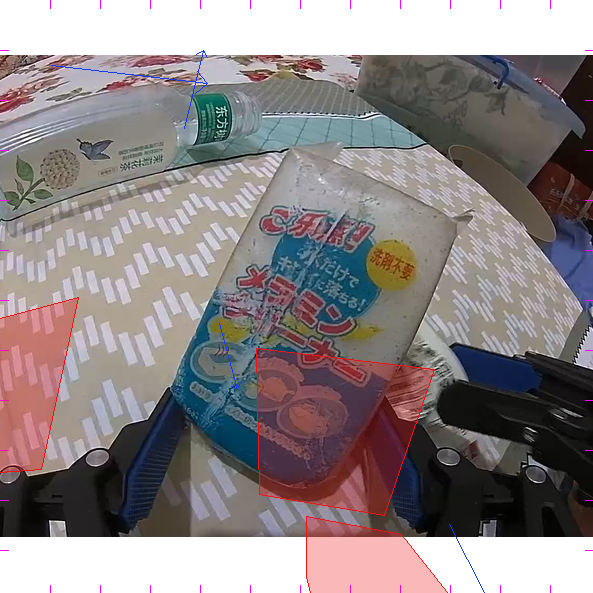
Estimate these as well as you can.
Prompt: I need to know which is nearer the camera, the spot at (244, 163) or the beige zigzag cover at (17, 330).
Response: the beige zigzag cover at (17, 330)

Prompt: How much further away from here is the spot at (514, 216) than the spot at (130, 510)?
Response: 41.4 centimeters

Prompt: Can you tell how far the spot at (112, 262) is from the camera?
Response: 15.2 centimeters

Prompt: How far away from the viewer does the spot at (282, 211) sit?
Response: 9.9 centimeters

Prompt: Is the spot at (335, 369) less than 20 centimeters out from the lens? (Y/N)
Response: Y

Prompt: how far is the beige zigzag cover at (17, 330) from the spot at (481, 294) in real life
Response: 29.3 centimeters

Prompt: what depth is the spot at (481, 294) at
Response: 21.6 centimeters

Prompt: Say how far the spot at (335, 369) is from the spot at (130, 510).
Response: 6.7 centimeters

